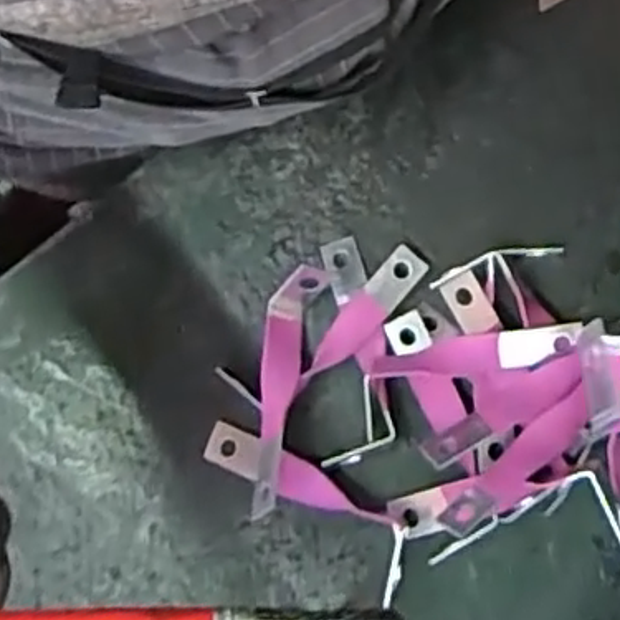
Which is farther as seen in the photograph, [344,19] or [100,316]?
[100,316]

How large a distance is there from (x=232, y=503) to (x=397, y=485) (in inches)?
3.14

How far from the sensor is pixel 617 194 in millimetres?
470

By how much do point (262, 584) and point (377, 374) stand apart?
0.364ft

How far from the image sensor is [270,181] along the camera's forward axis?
1.629 ft

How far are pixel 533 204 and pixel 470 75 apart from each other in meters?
0.08

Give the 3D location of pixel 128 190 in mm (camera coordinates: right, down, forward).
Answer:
(-95, -64, 503)

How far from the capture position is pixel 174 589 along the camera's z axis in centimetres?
47.7

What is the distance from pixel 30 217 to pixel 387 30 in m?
0.52

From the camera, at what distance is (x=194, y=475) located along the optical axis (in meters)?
0.48

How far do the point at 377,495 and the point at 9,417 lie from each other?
189 mm

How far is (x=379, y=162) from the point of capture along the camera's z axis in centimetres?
48.6

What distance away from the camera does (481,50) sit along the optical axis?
1.596ft

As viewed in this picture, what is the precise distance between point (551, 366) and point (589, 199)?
0.09 metres

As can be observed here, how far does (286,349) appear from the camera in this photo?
0.47 metres

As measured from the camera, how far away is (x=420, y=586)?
0.46 meters

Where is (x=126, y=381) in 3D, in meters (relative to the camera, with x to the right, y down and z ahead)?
(-0.090, 0.032, 0.496)

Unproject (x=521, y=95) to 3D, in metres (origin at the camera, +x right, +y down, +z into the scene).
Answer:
(0.112, -0.113, 0.481)

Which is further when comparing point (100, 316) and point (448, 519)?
point (100, 316)

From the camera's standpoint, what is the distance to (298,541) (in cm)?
47.3

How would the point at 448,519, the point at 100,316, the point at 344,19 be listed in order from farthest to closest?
the point at 100,316, the point at 448,519, the point at 344,19

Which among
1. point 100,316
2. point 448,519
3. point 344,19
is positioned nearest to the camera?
point 344,19
